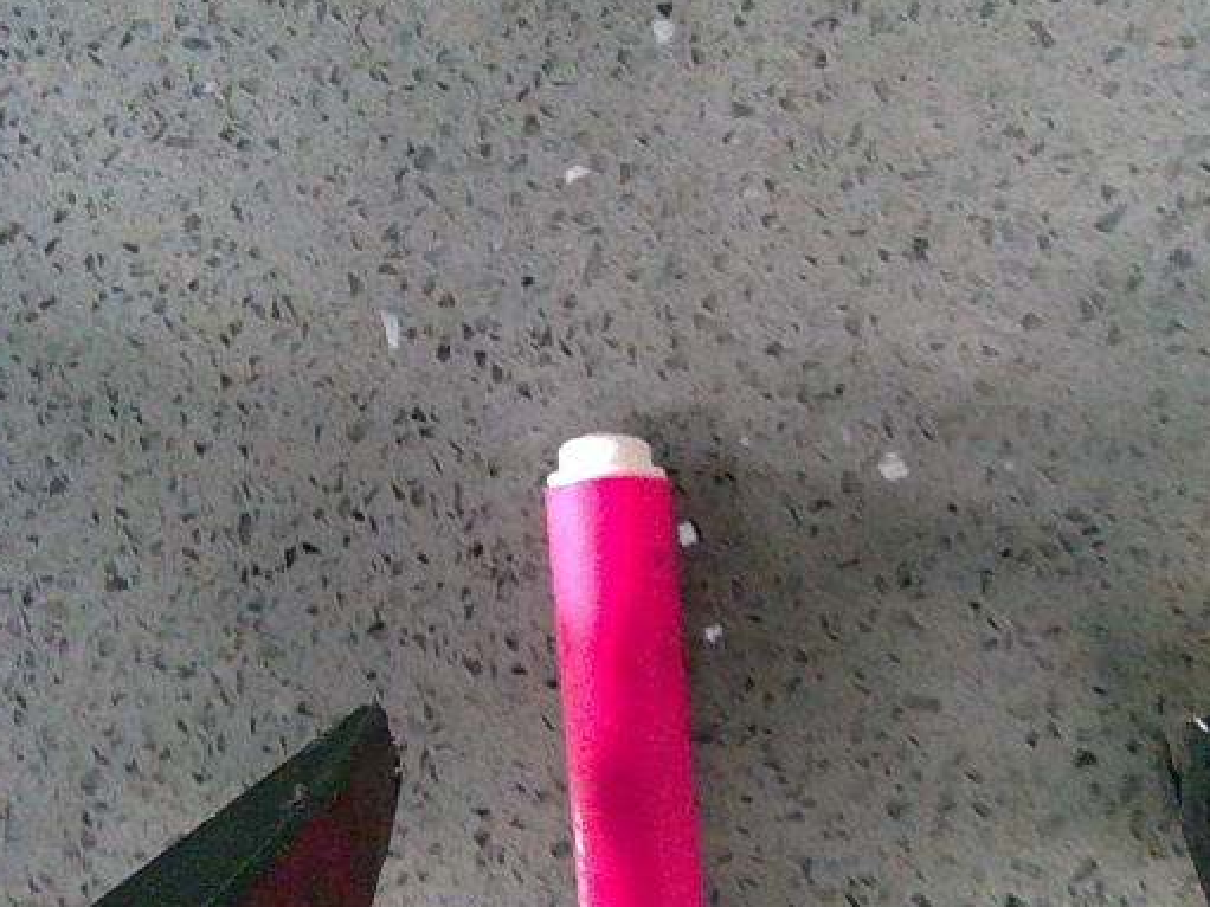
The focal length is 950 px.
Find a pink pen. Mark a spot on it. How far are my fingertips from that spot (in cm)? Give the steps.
Where the fingertips would meet: at (765, 739), depth ≈ 10.0 cm
Pink pen: at (633, 848), depth ≈ 11.2 cm
Forward = object depth - fingertip depth = 11.2 - 10.0 = 1.2 cm
Right of the fingertips ≈ -1.5 cm
Down from the fingertips ≈ 1.6 cm
Straight-line distance = sqrt(forward^2 + right^2 + down^2) = sqrt(1.2^2 + (-1.5)^2 + 1.6^2) = 2.5 cm
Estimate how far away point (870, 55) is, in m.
0.126
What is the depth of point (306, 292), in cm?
12.9
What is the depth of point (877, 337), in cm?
12.4
